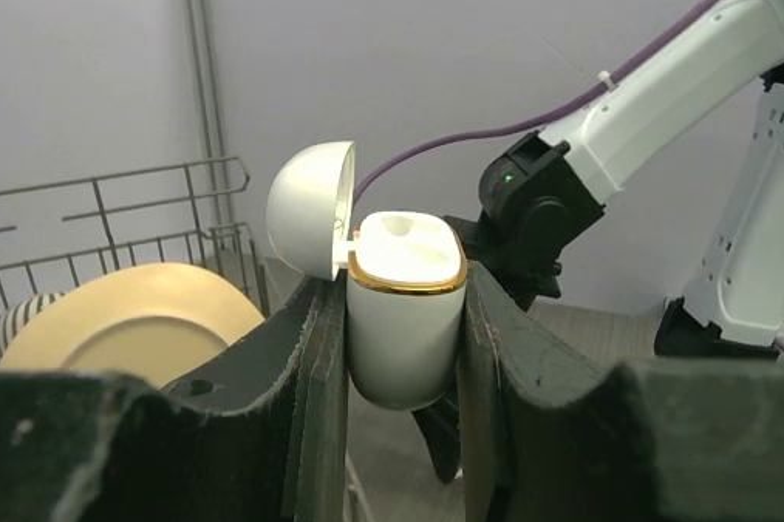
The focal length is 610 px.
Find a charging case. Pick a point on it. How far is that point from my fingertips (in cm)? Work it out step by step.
Where the fingertips would meet: at (404, 272), depth ~ 14.9 cm
Charging case: at (404, 260), depth ~ 11.1 cm
Ahead = object depth - fingertip depth = 11.1 - 14.9 = -3.8 cm
Right of the fingertips ~ 0.1 cm
Down from the fingertips ~ -0.7 cm
Straight-line distance = sqrt(ahead**2 + right**2 + down**2) = sqrt((-3.8)**2 + 0.1**2 + (-0.7)**2) = 3.9 cm
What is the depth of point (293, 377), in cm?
7.8
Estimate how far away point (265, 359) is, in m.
0.08
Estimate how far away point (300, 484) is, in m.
0.08
